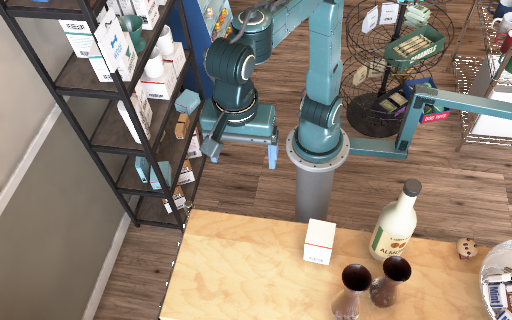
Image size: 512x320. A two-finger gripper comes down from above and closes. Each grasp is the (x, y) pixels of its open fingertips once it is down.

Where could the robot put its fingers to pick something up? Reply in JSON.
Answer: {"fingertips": [[302, 235], [337, 242]]}

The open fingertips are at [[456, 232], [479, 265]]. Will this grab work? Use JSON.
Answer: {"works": true}

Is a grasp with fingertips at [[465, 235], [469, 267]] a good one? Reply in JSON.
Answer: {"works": true}

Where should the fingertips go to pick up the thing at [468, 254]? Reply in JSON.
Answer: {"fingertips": [[452, 240], [479, 260]]}

